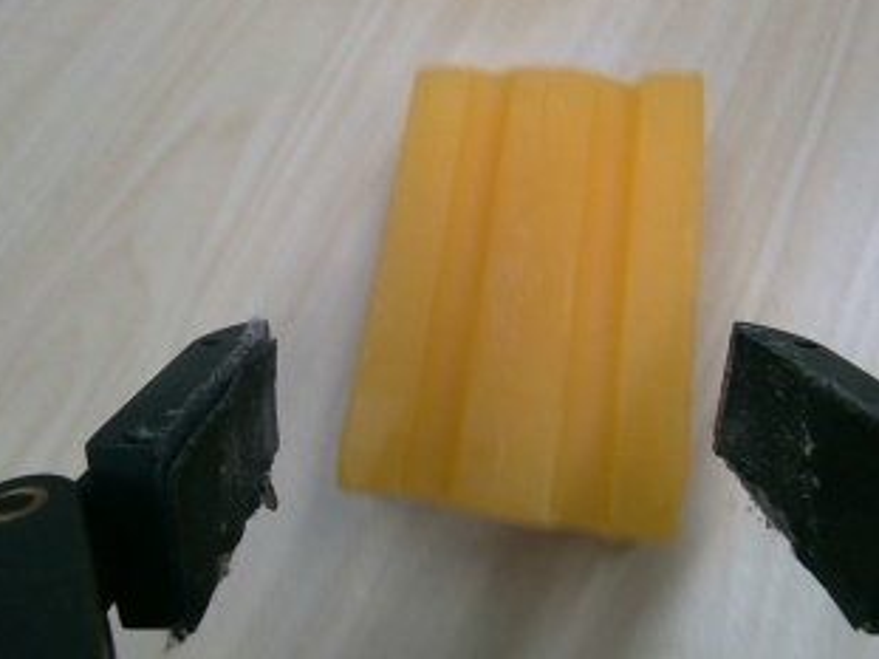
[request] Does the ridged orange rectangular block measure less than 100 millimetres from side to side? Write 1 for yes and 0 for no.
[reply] 1
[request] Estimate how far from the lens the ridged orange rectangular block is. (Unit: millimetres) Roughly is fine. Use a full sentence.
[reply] The photo places the ridged orange rectangular block at a depth of 131 millimetres.
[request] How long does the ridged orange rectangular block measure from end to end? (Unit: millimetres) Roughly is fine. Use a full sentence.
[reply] At its longest, the ridged orange rectangular block measures roughly 102 millimetres.
